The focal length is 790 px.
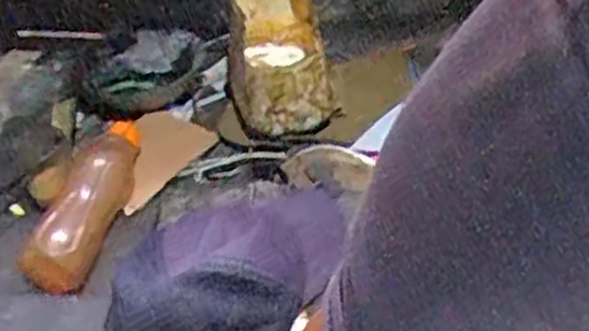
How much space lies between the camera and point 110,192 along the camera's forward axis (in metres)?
0.826

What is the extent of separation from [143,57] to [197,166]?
7.06 inches

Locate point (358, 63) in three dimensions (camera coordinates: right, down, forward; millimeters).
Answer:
(82, -130, 1011)

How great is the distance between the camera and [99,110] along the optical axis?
99.1 cm

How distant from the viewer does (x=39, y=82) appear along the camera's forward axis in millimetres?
1122

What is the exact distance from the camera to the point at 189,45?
1061 mm

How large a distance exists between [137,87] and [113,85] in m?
0.030

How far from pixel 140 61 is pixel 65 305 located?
354 mm

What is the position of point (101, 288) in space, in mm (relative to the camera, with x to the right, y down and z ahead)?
(-196, 125, 804)

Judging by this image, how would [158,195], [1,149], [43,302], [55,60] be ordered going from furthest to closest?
[55,60]
[1,149]
[158,195]
[43,302]

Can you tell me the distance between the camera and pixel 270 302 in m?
0.699

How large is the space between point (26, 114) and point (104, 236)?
36.8 cm

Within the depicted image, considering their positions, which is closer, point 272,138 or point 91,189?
point 91,189

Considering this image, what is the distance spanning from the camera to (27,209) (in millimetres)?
871

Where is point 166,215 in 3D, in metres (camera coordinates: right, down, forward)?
(-0.140, 0.054, 0.862)

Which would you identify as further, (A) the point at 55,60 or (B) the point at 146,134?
(A) the point at 55,60

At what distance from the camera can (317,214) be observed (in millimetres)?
803

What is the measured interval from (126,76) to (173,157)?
13.1 cm

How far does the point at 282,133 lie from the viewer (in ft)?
3.012

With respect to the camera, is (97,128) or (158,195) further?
(97,128)

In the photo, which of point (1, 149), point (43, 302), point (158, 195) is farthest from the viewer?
point (1, 149)

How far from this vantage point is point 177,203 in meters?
0.883

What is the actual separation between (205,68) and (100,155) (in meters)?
0.248
